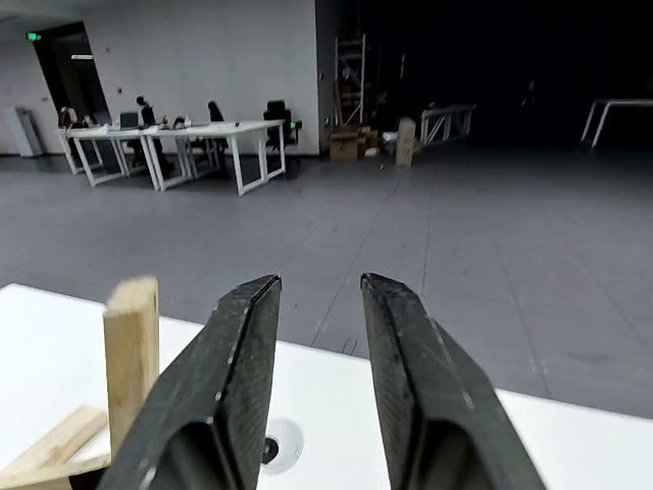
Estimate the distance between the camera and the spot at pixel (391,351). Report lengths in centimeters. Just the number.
6.4
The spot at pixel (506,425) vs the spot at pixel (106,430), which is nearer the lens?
spot at pixel (506,425)
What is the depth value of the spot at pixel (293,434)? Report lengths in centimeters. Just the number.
32.8
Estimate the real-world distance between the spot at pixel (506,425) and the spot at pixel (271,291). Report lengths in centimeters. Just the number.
5.9
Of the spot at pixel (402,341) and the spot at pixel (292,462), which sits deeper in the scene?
spot at pixel (292,462)
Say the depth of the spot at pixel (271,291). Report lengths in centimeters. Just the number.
8.5
